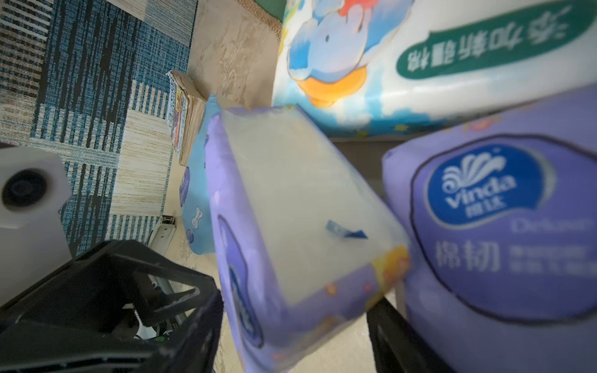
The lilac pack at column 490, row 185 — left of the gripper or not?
nope
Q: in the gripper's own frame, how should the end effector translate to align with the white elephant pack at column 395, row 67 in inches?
right: 1.5 inches, up: 3.5 inches
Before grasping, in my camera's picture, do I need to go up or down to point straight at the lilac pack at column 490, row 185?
up
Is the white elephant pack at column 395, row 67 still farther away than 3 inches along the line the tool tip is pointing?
nope
